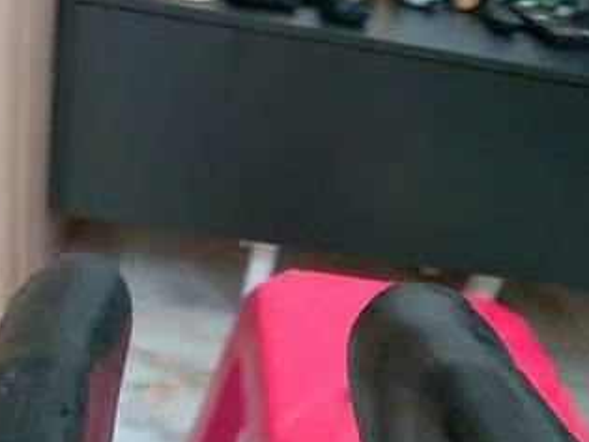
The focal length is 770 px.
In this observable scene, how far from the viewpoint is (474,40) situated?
1163mm

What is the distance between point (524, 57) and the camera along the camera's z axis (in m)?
1.13

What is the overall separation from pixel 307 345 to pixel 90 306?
56.8 cm

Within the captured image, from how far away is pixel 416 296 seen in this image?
0.321 feet

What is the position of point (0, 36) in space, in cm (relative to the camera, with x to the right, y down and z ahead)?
(-32.9, -20.9, 84.1)

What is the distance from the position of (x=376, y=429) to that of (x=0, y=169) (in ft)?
2.98

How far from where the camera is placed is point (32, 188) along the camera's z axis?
99.9 cm

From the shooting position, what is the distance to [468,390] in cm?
7.6

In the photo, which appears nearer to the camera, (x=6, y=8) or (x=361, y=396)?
(x=361, y=396)

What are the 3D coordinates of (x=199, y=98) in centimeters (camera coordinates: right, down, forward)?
(-13.3, -17.1, 107.1)

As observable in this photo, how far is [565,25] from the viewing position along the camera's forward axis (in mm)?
1282

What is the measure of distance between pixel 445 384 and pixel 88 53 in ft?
3.33

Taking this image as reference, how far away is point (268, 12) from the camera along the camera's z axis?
1.06 metres

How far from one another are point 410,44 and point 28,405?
1055 mm

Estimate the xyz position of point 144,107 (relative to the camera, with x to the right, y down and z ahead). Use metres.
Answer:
(-0.209, -0.159, 1.069)

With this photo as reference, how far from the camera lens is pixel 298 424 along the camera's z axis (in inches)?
21.92

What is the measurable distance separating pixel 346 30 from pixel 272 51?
103 millimetres

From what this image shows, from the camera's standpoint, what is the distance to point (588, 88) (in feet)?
3.70
